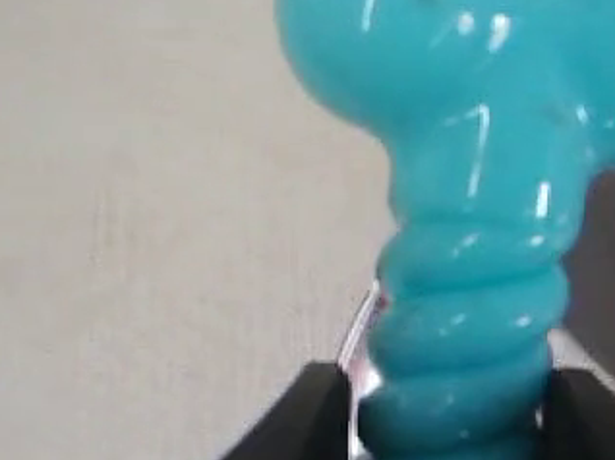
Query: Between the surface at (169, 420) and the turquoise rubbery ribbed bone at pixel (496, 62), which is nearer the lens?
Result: turquoise rubbery ribbed bone at pixel (496, 62)
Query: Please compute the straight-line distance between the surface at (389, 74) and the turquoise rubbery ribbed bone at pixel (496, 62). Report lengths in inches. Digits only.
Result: 0.5
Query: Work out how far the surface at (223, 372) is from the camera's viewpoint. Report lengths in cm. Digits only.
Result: 30.6
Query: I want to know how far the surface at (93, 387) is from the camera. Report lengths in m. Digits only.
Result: 0.312
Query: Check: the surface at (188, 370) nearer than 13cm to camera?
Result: No
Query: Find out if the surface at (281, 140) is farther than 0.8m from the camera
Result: No
